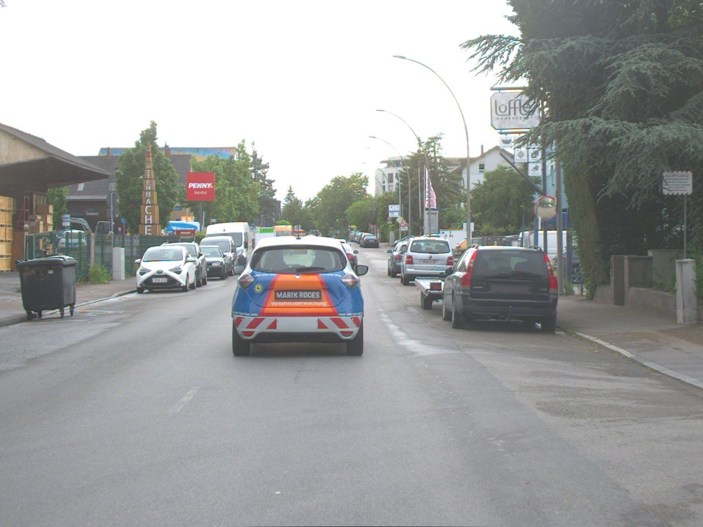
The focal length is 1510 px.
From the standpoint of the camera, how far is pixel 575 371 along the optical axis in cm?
1865

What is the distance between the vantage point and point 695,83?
25893 mm

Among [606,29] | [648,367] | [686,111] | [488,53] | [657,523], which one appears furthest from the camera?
[606,29]

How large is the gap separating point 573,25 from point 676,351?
522 inches

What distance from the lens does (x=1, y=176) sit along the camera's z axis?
72.4 meters

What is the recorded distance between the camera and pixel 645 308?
100ft

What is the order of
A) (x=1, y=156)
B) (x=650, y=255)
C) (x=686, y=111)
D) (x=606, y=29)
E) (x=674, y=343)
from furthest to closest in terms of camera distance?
1. (x=1, y=156)
2. (x=650, y=255)
3. (x=606, y=29)
4. (x=686, y=111)
5. (x=674, y=343)

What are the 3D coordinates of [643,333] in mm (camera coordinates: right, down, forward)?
(4782, 1142, 24680)

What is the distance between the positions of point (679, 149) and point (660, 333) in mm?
4102

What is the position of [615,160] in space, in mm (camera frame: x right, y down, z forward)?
(5061, -1959, 28851)

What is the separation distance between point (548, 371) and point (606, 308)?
45.4 ft

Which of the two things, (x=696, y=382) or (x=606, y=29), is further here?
(x=606, y=29)

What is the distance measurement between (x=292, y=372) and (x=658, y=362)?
5.02 m

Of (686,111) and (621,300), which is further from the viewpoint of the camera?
(621,300)

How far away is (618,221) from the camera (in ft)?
108

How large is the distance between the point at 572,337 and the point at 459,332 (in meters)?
1.90

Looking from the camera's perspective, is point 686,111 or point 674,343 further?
point 686,111

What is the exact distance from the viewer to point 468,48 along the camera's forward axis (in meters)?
28.3

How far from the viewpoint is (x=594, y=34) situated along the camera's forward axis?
31929 mm

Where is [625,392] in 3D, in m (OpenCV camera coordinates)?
(2.91, 1.37, 16.01)

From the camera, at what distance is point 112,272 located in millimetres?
52342

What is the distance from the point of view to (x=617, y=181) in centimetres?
3259

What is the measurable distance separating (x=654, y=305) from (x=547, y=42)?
5.61 meters
